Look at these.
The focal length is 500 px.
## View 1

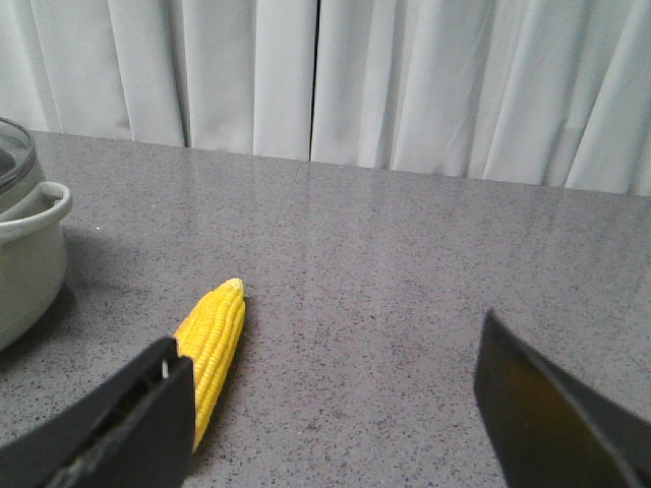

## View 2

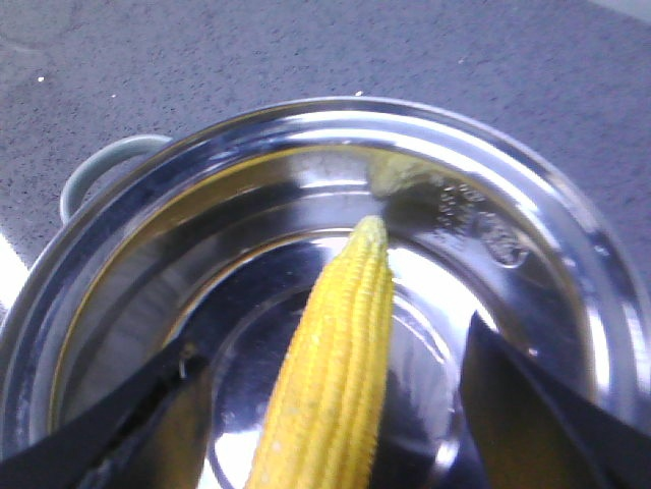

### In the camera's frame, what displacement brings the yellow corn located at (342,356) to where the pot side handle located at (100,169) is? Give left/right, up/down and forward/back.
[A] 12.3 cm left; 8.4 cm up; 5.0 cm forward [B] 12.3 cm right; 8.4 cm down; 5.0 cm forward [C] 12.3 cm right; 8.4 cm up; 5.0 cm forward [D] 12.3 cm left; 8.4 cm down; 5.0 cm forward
[A] 12.3 cm left; 8.4 cm up; 5.0 cm forward

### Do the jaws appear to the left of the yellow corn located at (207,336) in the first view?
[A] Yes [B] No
[B] No

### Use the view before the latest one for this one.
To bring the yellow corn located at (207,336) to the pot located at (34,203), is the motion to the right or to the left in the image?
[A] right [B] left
[B] left

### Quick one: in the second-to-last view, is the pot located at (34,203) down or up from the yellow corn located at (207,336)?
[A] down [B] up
[B] up

